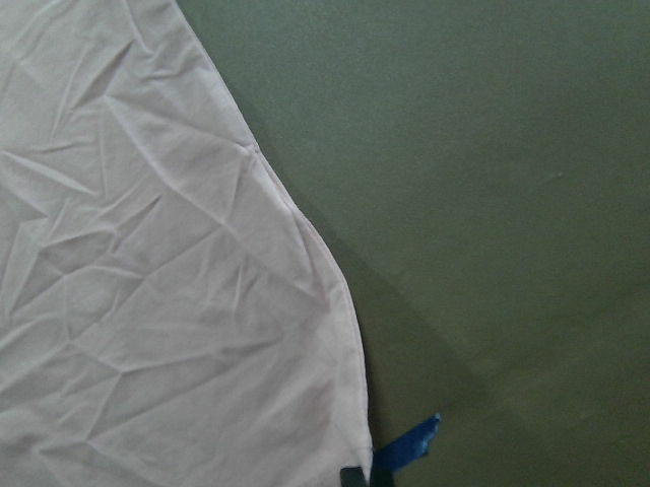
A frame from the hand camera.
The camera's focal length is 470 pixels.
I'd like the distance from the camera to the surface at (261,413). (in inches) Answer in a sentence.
The surface at (261,413) lies at roughly 7.4 in from the camera.
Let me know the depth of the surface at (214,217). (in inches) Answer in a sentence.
From where the picture was taken, the surface at (214,217) is about 7.9 in away.
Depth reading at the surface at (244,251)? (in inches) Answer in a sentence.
The range from the camera to the surface at (244,251) is 7.8 in.
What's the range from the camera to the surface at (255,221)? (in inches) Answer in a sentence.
The estimated depth of the surface at (255,221) from the camera is 7.8 in.
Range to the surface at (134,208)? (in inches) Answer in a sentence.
From the lens, the surface at (134,208) is about 8.2 in away.
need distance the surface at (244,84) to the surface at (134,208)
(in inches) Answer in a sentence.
The segment joining the surface at (244,84) and the surface at (134,208) has a length of 2.9 in.
